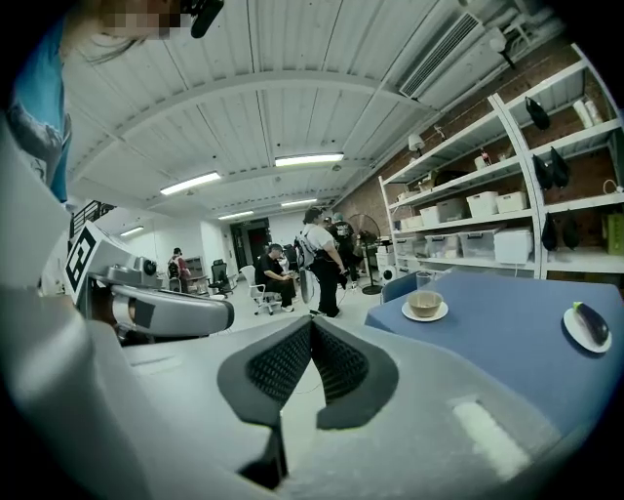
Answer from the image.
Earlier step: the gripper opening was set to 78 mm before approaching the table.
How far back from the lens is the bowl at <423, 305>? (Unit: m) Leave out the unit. 0.36
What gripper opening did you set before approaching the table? 78 mm
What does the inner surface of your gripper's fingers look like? The inner surfaces of the black fingers have a textured, grid-like pattern.
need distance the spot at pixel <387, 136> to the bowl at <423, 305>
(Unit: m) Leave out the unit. 3.16
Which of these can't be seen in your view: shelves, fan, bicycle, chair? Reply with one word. Bicycle
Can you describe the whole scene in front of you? I'm in a bright indoor workspace with a white ceiling, strip lights and several people in the background, some standing and some seated. To the right is a table with a blue covering and dishes on it, with white shelves holding bins against a brick wall behind it. My black gripper fingers are in the foreground.
